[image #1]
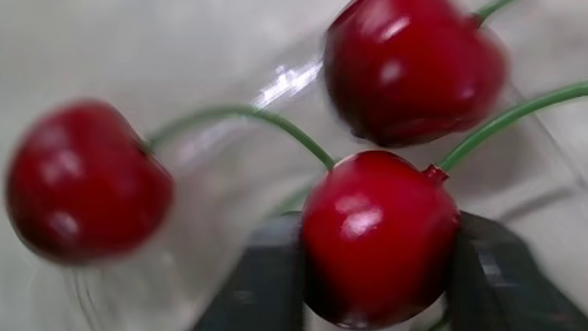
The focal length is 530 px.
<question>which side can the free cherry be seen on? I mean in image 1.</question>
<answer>right</answer>
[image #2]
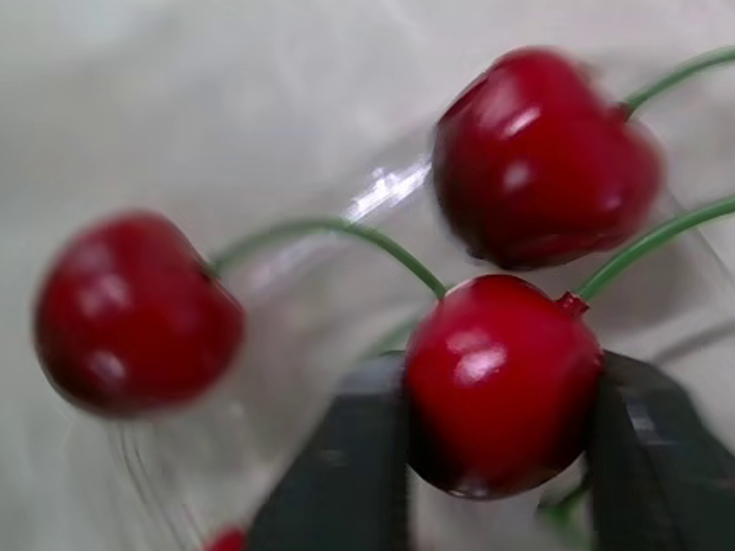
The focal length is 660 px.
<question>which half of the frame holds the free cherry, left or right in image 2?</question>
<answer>right</answer>
